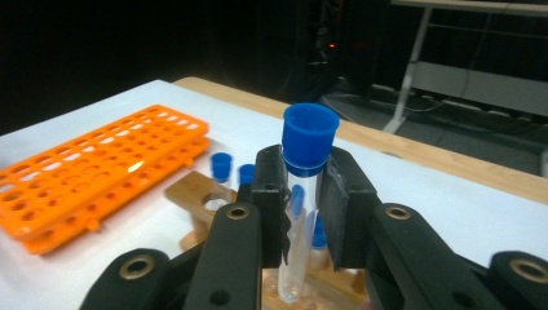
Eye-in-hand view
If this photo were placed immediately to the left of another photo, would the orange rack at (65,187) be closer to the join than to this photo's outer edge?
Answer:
no
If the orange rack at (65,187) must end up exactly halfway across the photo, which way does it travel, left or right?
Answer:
right
